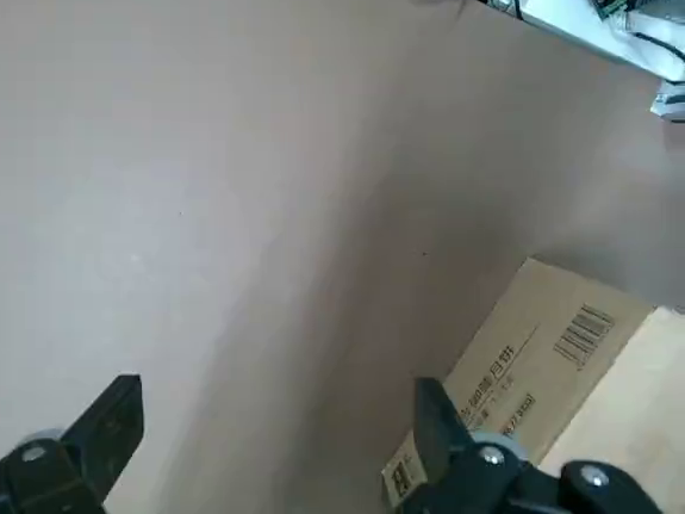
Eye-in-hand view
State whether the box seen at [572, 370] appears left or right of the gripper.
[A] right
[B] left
A

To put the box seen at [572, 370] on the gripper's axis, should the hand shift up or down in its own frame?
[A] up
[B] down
B

